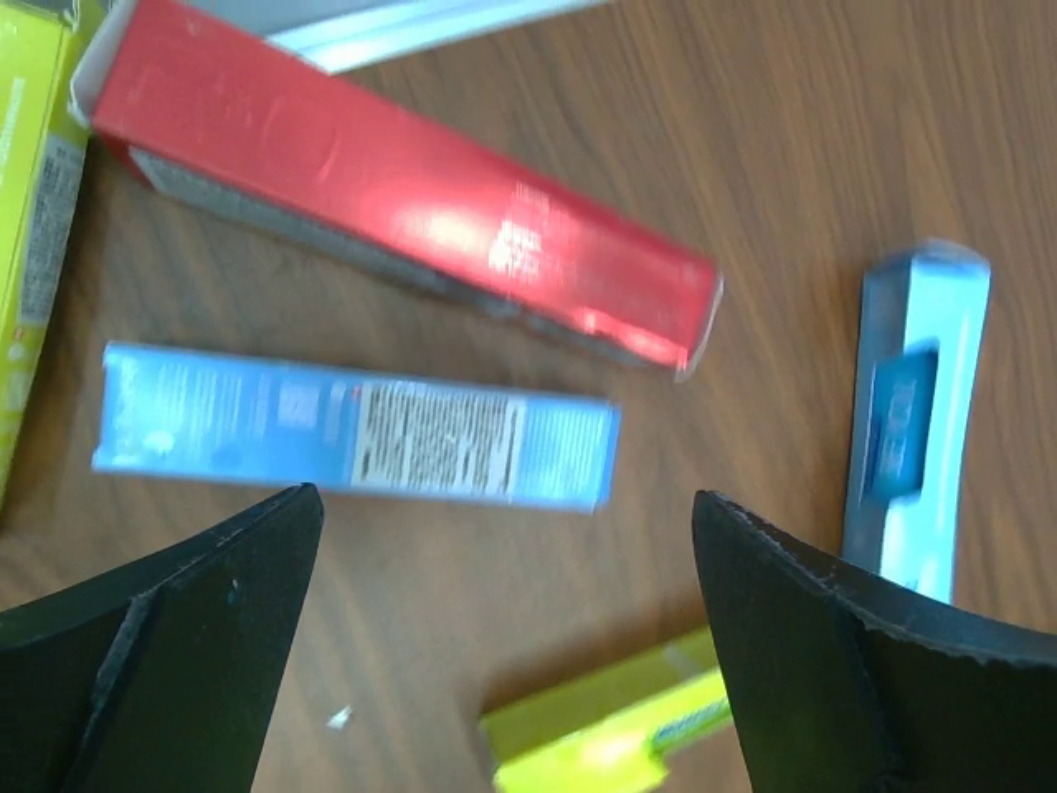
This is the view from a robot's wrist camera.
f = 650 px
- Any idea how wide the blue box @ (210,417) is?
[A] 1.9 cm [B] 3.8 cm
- B
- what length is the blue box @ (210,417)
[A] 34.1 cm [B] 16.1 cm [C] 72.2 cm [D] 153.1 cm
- B
